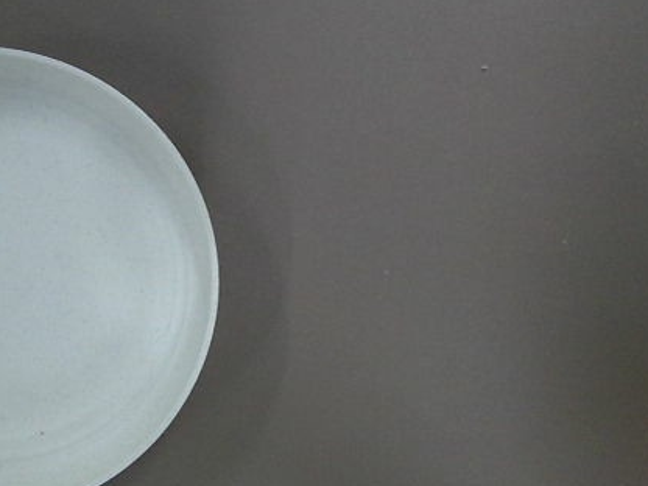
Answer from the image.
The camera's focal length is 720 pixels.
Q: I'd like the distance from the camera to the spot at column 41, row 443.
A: 32.0 cm.
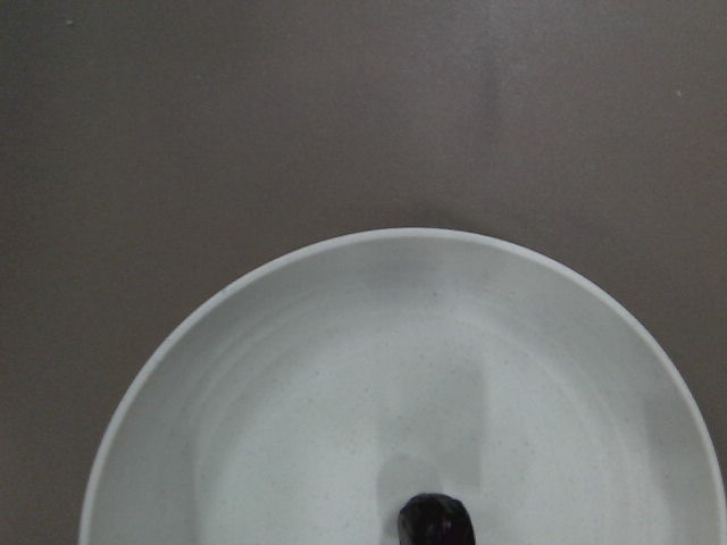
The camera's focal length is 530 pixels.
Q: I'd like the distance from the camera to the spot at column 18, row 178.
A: 18.6 cm.
